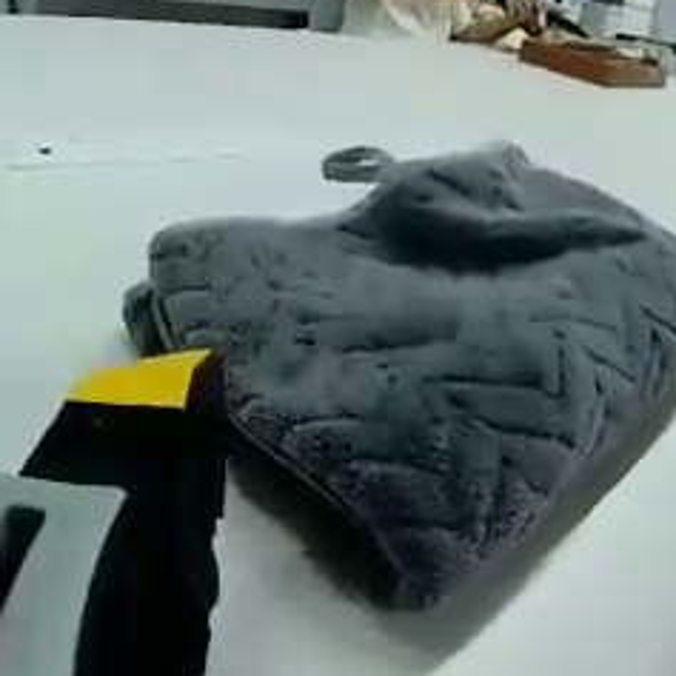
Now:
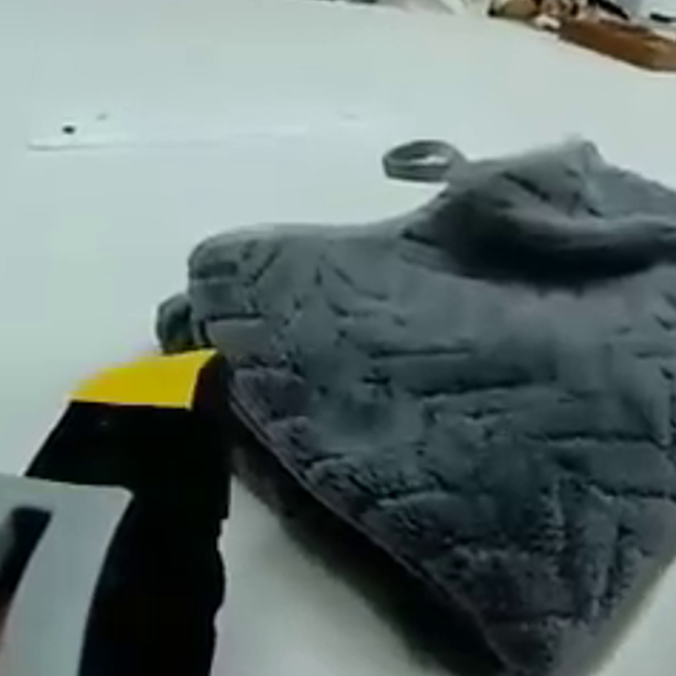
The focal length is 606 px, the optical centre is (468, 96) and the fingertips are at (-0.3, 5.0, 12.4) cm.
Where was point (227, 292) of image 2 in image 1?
[178, 270]
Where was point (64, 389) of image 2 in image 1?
[55, 388]
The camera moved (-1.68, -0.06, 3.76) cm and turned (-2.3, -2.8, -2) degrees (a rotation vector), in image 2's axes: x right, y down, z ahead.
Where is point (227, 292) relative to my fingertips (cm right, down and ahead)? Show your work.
Match in image 1: (178, 270)
Lens distortion: too large to triangulate
Depth ≈ 18.6 cm
Right of the camera ≈ -8.2 cm
Down from the camera ≈ 6.6 cm
Offset = (right, down, depth) - fingertips = (-8.2, 6.6, 18.6) - (-0.3, 5.0, 12.4) = (-7.9, 1.6, 6.2) cm
Would the fingertips close on that exact spot? no
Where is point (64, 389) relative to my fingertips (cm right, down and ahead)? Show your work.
Match in image 1: (55, 388)
Lens distortion: large, but it has little effect on this depth
Without the rotation = (55, 388) rotated by (2.3, 2.8, 2) degrees = (95, 337)
Disparity in y = 337 - 389 = -52 px
Pixels from centre = 337 - 96 = 241 px
Depth = (focal length · move down - pixels from centre · move ahead) / disparity = (606 · (-0.06) - 241 · 3.76) / (-52) = (-36.36 - 906.16) / (-52) = -942.52 / (-52) = 18.1 cm
Right of the camera ≈ -16.2 cm
Down from the camera ≈ 11.7 cm
Offset = (right, down, depth) - fingertips = (-16.2, 11.7, 18.1) - (-0.3, 5.0, 12.4) = (-15.9, 6.7, 5.7) cm
Would the fingertips close on that exact spot? no
